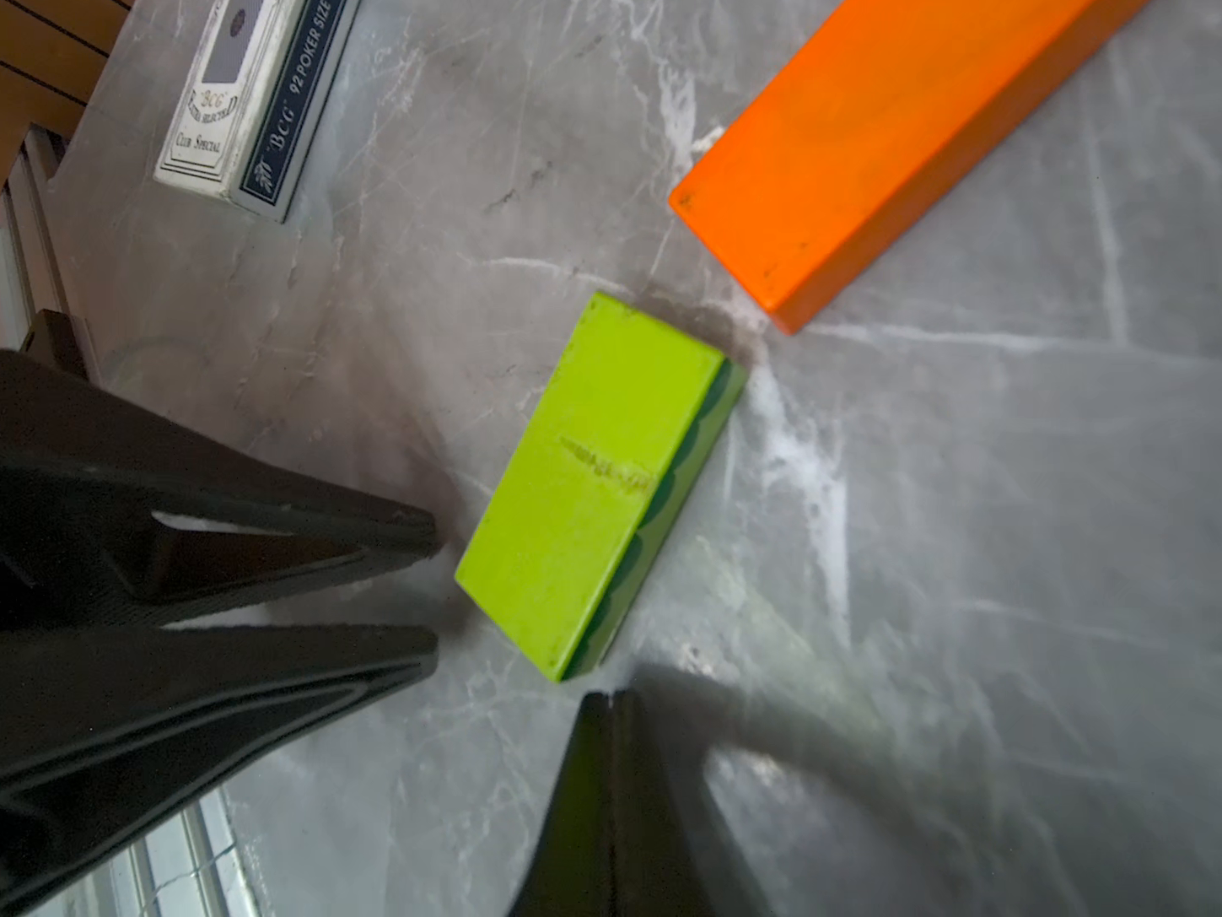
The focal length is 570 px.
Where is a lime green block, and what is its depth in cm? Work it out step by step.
Location: (642, 391)
Opposite edges: (513, 640), (673, 329)
Apparent size = sqrt((673 - 513)**2 + (640 - 329)**2) = 350 px
Real size ~ 5.7 cm
Distance from the camera = focal length * real size / apparent size = 570 * 5.7 / 350 = 9.3 cm
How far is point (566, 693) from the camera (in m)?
0.106
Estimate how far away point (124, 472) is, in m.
0.097
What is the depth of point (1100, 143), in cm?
8.0
